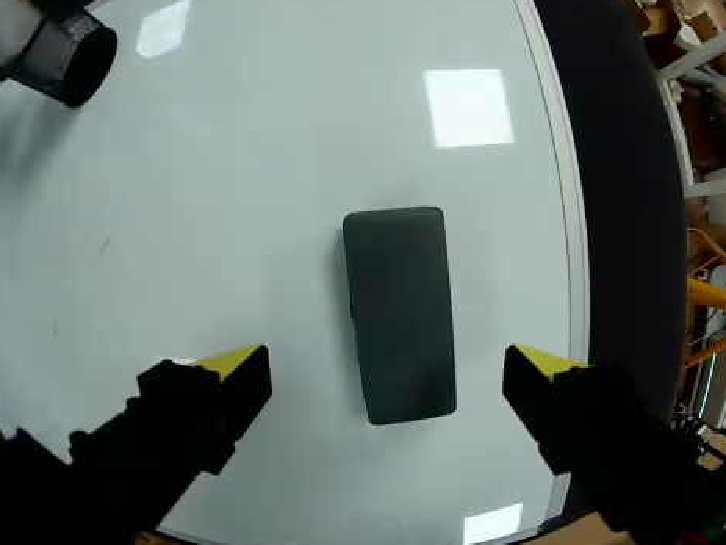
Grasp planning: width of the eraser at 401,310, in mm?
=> Roughly 46 millimeters.
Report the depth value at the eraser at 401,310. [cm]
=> 14.8 centimeters.
